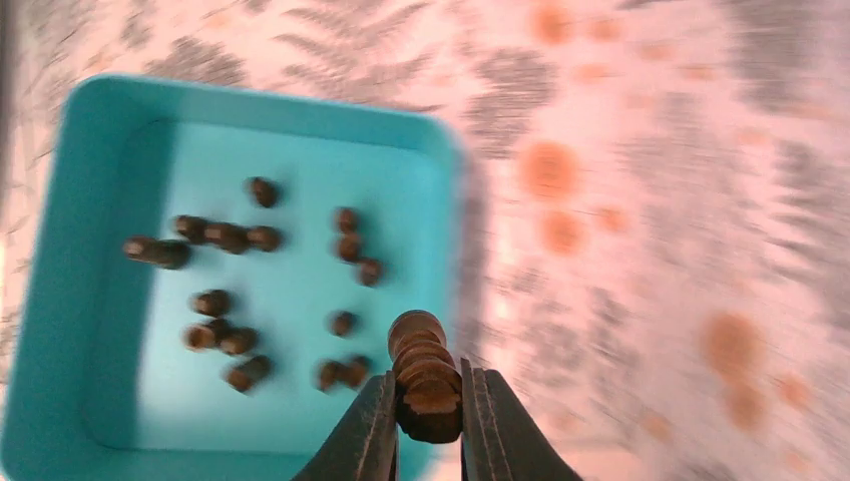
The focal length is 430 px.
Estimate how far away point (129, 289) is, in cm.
23.7
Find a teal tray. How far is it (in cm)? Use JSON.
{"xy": [125, 411], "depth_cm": 22.9}
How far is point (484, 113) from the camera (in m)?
0.28
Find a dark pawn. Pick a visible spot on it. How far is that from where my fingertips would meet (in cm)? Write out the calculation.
Where the fingertips would meet: at (435, 397), depth ≈ 9.5 cm
Dark pawn: at (264, 190), depth ≈ 23.6 cm
Ahead = object depth - fingertip depth = 23.6 - 9.5 = 14.1 cm
Right of the fingertips ≈ -9.2 cm
Down from the fingertips ≈ -6.3 cm
Straight-line distance = √(ahead² + right² + down²) = √(14.1² + (-9.2)² + (-6.3)²) = 18.0 cm
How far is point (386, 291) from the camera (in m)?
0.26
